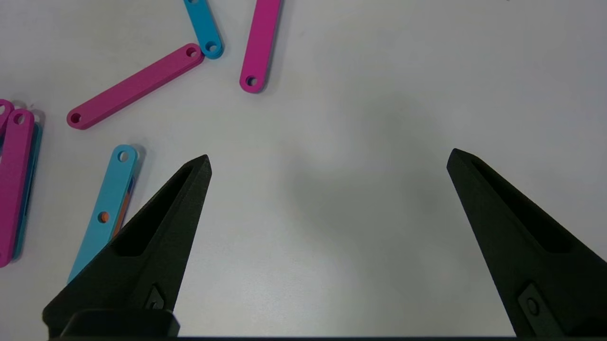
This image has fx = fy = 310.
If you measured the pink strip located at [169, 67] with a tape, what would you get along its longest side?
12.7 cm
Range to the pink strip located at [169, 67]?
26.1 cm
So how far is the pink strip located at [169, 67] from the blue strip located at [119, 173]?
9.7 cm
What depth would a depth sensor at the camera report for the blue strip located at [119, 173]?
24.5 cm
